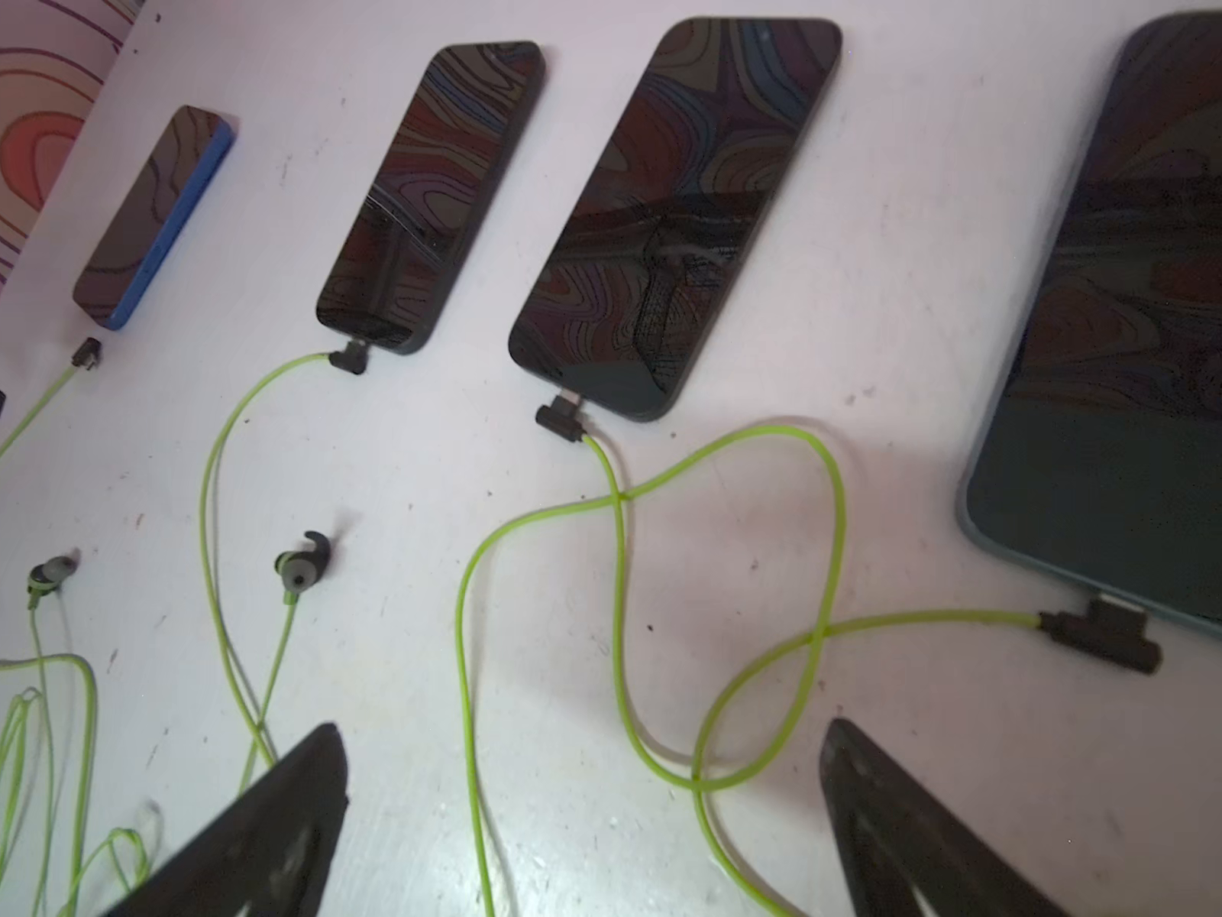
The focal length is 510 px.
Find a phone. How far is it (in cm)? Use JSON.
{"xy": [405, 250], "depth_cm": 23.9}
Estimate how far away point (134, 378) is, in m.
0.31
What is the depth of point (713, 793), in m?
0.14
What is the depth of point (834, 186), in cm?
17.6
